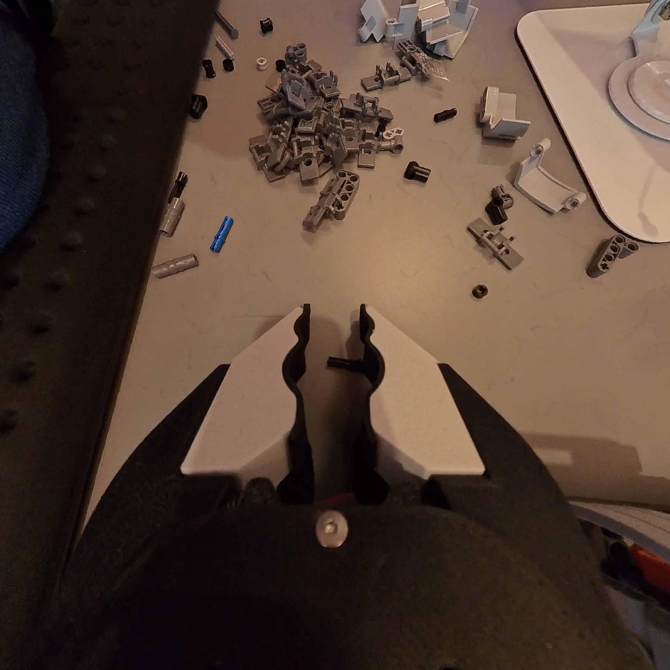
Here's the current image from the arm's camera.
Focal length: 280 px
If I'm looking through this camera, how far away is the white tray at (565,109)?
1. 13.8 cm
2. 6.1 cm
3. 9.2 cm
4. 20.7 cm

4

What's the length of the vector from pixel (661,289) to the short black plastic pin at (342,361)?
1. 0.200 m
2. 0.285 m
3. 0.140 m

1

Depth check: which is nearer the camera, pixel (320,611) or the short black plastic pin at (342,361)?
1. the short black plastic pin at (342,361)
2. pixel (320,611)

2

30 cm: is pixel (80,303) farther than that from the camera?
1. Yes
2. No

2

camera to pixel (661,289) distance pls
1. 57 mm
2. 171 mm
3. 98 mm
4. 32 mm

2

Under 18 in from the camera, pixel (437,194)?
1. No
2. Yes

2

